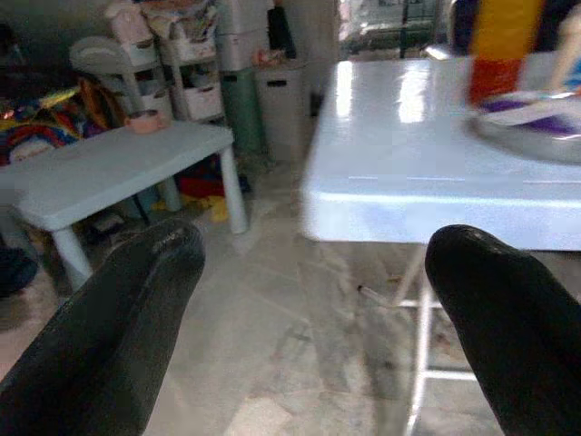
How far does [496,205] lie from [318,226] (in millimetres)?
128

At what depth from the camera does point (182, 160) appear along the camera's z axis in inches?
45.95

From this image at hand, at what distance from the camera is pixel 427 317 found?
2.531 ft

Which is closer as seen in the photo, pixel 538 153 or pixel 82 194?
pixel 538 153

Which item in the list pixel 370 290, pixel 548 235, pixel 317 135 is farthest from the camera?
pixel 370 290

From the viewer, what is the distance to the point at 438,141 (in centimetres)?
38.5

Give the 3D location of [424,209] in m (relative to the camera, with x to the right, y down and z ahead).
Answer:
(0.095, -0.006, 0.266)

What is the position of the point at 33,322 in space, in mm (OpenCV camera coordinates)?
(-516, 207, 717)

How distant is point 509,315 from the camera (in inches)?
2.72

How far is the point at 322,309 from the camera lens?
1133 mm

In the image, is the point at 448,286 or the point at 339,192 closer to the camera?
the point at 448,286

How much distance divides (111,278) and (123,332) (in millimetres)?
13

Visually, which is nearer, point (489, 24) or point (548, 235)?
point (548, 235)

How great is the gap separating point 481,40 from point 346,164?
275 mm

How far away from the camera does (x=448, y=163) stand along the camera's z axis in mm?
328

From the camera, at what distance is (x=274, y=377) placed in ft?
3.125

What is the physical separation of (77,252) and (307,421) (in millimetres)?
717

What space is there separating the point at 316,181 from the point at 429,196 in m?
0.089

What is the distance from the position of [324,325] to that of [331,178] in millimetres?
855

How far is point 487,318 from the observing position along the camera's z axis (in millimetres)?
76

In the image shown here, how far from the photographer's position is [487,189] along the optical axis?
273mm

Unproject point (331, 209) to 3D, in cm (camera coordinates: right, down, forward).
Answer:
(2.9, -0.6, 27.7)

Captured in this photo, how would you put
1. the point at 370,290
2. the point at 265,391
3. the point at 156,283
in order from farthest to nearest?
the point at 370,290, the point at 265,391, the point at 156,283
